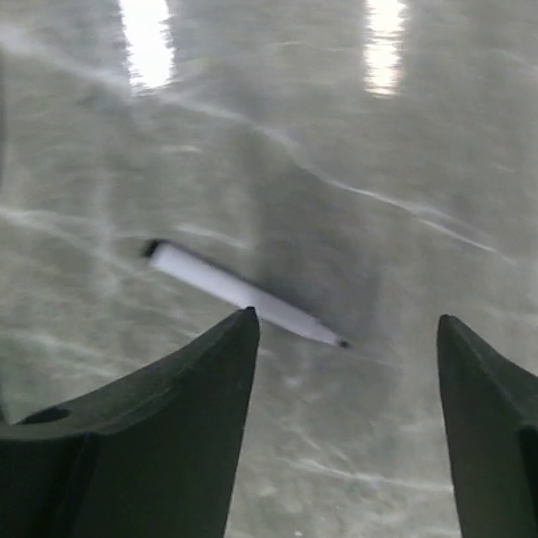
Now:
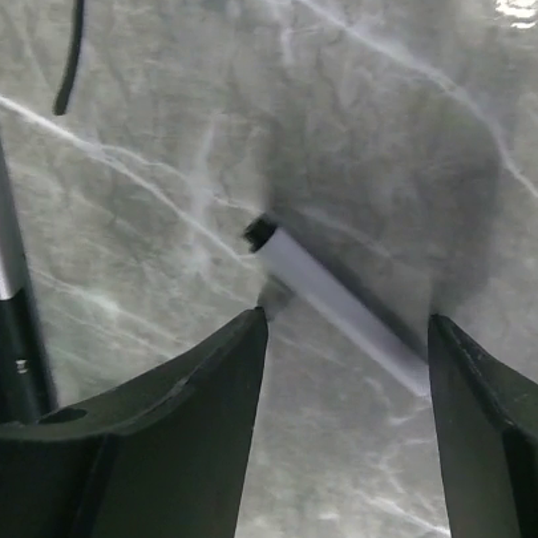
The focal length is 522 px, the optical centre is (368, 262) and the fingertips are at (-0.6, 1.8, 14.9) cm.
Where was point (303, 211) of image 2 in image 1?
[179, 228]
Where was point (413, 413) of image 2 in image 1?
[304, 371]
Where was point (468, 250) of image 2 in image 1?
[299, 231]
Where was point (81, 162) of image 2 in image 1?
[9, 229]
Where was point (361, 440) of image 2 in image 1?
[270, 407]
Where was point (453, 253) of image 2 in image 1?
[290, 235]
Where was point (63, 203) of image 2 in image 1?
out of view
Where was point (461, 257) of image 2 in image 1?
[296, 236]
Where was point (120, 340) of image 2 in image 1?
[59, 369]
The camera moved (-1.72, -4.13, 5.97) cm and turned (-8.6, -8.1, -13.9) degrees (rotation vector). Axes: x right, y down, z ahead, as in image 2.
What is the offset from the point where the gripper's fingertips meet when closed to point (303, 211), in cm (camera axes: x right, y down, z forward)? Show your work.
Match in image 1: (179, 228)
Lens distortion: small
Without the rotation = (179, 228) rotated by (8.6, 8.1, 13.9) degrees = (277, 116)
Shift in y = 116 - 211 = -95 px
Pixels from centre = 116 - 262 = -146 px
Depth = (focal length · move down - pixels from centre · move ahead) / shift = (522 · (-4.13) - (-146) · 5.97) / (-95) = (-2155.86 - (-871.62)) / (-95) = -1284.24 / (-95) = 13.5 cm
Right of the camera = (x - centre x) · depth / focal length = (303 - 368) · 13.5 / 522 = -1.7 cm
Down from the camera = (y - centre y) · depth / focal length = (211 - 262) · 13.5 / 522 = -1.3 cm
Offset = (right, down, depth) - fingertips = (-1.7, -1.3, 13.5) - (-0.6, 1.8, 14.9) = (-1.1, -3.1, -1.4) cm
Is that point where the fingertips would close? no
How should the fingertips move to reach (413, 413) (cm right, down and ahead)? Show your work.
Match in image 1: (304, 371)
Lens distortion: small
Without the rotation = (304, 371) rotated by (8.6, 8.1, 13.9) degrees = (364, 282)
Shift in y = 282 - 413 = -131 px
Pixels from centre = 282 - 262 = 20 px
Depth = (focal length · move down - pixels from centre · move ahead) / shift = (522 · (-4.13) - 20 · 5.97) / (-131) = (-2155.86 - 119.4) / (-131) = -2275.26 / (-131) = 17.4 cm
Right of the camera = (x - centre x) · depth / focal length = (413 - 368) · 17.4 / 522 = 1.5 cm
Down from the camera = (y - centre y) · depth / focal length = (413 - 262) · 17.4 / 522 = 5.0 cm
Offset = (right, down, depth) - fingertips = (1.5, 5.0, 17.4) - (-0.6, 1.8, 14.9) = (2.1, 3.2, 2.5) cm
Is that point where the fingertips would close? no
